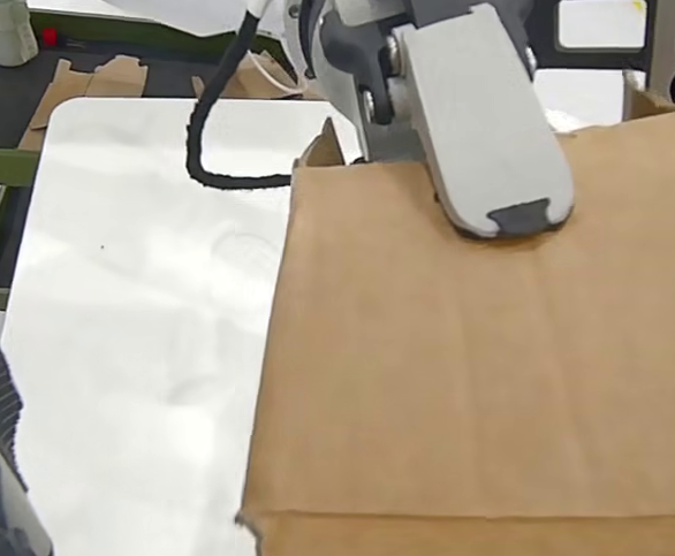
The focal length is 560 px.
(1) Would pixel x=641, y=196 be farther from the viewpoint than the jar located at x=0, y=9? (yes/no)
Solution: no
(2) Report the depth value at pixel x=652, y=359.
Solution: Somewhere near 8 centimetres.
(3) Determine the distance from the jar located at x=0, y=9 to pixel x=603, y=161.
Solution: Somewhere around 88 centimetres.
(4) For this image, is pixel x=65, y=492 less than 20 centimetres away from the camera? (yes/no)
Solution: no
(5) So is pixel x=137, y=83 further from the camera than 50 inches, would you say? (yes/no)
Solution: no
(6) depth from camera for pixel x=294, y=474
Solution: Roughly 8 centimetres.
